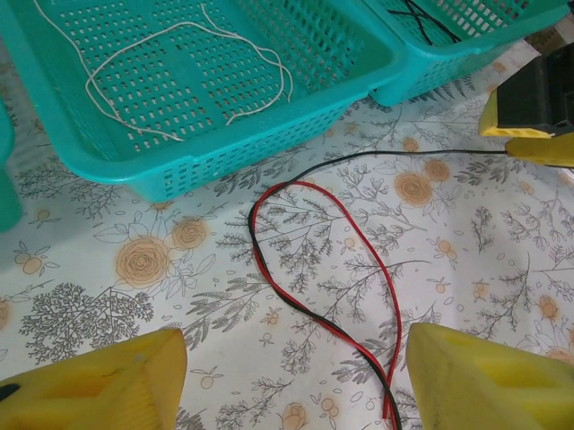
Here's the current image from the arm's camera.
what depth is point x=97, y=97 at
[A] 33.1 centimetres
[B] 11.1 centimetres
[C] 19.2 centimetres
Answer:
A
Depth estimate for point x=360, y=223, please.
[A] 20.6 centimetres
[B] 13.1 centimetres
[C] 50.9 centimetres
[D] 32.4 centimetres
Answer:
D
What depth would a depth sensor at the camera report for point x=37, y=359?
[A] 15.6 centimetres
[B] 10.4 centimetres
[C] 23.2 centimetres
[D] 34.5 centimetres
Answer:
C
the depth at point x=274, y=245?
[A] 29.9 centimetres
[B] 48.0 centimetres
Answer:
A
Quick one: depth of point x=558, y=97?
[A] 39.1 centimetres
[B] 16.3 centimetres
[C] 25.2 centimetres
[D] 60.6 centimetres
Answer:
C
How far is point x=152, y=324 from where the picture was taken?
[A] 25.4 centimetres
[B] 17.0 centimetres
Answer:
A
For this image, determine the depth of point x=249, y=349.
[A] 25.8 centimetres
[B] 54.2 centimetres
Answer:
A
